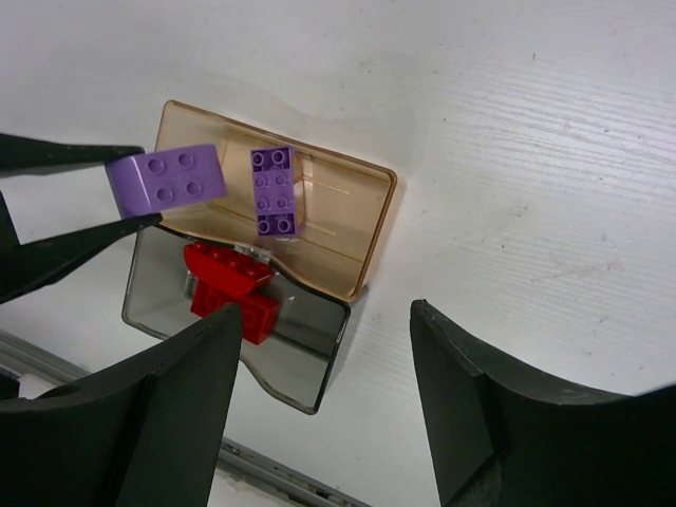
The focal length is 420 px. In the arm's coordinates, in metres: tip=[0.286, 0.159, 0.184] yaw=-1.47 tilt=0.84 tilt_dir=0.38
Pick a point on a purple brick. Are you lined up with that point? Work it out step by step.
Purple brick: pixel (155, 182)
Where the gripper would land if it went straight down: (400, 266)
Offset right in the picture ~ -0.112 m
Offset up in the picture ~ 0.055 m
Picture right, in the arm's axes = (cos(yaw), sin(yaw)) = (cos(-1.47), sin(-1.47)) = (0.101, -0.995)
Picture up, in the arm's axes = (-sin(yaw), cos(yaw)) = (0.995, 0.101)
Move = offset right * picture right + offset up * picture up = -0.112 * (0.101, -0.995) + 0.055 * (0.995, 0.101) = (0.043, 0.117) m
New position = tip + move = (0.286, 0.159) + (0.043, 0.117) = (0.329, 0.276) m
Distance to move = sqrt(0.043**2 + 0.117**2) = 0.125 m
Lined up (within 0.02 m)? 0.125 >= 0.02, so no
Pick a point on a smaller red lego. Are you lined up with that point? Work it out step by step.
Smaller red lego: pixel (230, 271)
Where the gripper would land if it went straight down: (400, 266)
Offset right in the picture ~ -0.118 m
Offset up in the picture ~ -0.002 m
Picture right, in the arm's axes = (cos(yaw), sin(yaw)) = (cos(-1.47), sin(-1.47)) = (0.101, -0.995)
Picture up, in the arm's axes = (-sin(yaw), cos(yaw)) = (0.995, 0.101)
Move = offset right * picture right + offset up * picture up = -0.118 * (0.101, -0.995) + (-0.002) * (0.995, 0.101) = (-0.014, 0.117) m
New position = tip + move = (0.286, 0.159) + (-0.014, 0.117) = (0.272, 0.276) m
Distance to move = sqrt((-0.014)**2 + 0.117**2) = 0.118 m
Lined up (within 0.02 m)? 0.118 >= 0.02, so no
